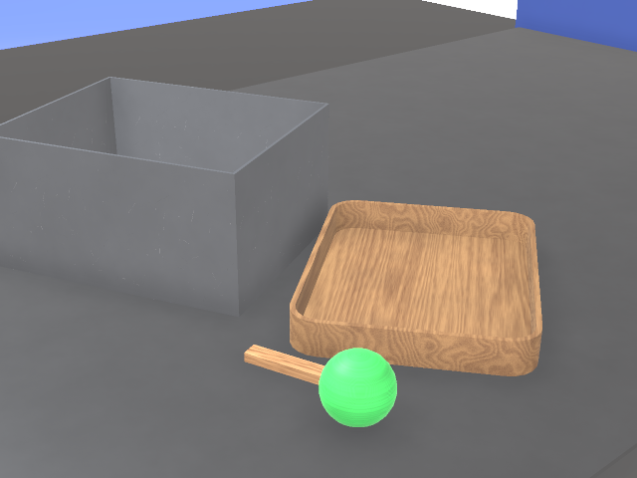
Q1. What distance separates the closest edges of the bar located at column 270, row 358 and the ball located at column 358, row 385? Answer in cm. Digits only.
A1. 1.9

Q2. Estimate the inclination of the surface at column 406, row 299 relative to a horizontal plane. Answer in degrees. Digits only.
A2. 0

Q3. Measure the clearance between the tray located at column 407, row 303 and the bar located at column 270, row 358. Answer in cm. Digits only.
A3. 2.2

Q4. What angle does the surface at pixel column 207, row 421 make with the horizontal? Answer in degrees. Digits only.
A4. 0

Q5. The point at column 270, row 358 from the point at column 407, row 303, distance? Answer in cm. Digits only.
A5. 18.5

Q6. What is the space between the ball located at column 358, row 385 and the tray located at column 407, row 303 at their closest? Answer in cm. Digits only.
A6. 6.0

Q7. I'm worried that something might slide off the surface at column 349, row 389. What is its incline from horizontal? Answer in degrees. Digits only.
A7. 61

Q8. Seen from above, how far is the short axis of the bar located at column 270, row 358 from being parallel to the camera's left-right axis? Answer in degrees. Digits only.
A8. 61

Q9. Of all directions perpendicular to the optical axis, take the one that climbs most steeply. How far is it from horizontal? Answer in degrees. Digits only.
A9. 65

